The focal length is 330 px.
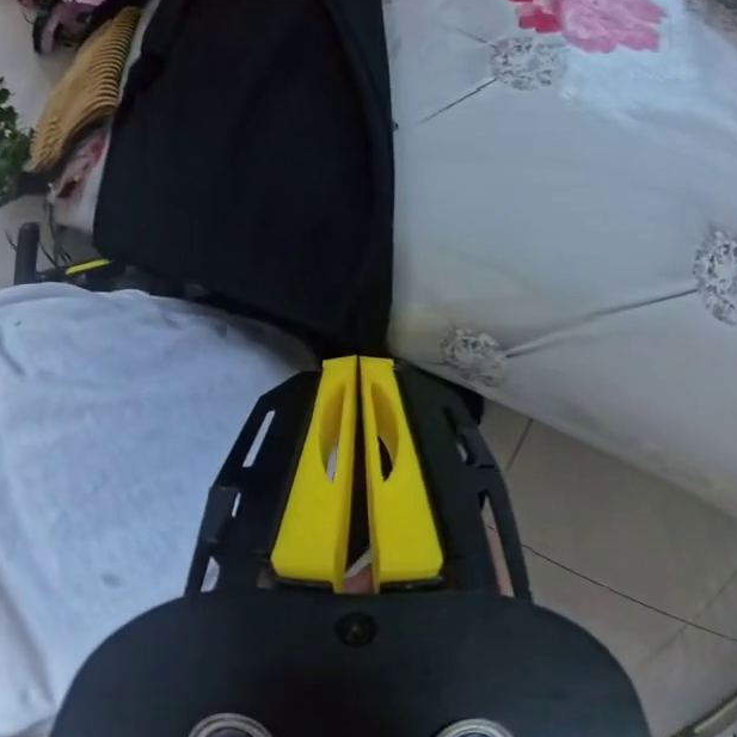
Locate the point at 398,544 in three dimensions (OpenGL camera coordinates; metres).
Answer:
(0.007, -0.036, -0.063)

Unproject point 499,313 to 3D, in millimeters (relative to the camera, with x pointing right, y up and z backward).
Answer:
(57, 23, -139)

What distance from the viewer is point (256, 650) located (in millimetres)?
39

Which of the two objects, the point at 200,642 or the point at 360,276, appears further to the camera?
the point at 360,276

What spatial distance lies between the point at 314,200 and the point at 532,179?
0.113 meters

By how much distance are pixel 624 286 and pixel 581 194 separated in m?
0.039

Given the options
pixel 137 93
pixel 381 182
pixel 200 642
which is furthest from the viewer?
pixel 137 93

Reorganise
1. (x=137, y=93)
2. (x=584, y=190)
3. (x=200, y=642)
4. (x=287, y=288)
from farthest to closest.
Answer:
(x=137, y=93)
(x=287, y=288)
(x=584, y=190)
(x=200, y=642)

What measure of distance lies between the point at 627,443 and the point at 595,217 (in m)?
0.098

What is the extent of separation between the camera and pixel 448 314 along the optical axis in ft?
0.506

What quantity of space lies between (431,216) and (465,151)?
3.4 centimetres

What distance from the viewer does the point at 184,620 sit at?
4.1 cm

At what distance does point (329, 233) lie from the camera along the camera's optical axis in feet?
0.566

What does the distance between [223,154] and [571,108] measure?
0.227m

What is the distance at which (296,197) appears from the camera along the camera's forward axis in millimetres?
179

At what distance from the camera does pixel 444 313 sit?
155 millimetres

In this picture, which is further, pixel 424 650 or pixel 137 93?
pixel 137 93

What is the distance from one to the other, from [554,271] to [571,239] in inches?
0.57

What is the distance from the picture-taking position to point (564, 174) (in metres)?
0.108

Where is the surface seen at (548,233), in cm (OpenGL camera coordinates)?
(7.2, 5.3, -11.7)

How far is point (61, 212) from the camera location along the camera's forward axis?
641mm

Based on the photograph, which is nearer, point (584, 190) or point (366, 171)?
point (584, 190)

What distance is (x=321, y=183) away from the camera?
16.9 cm
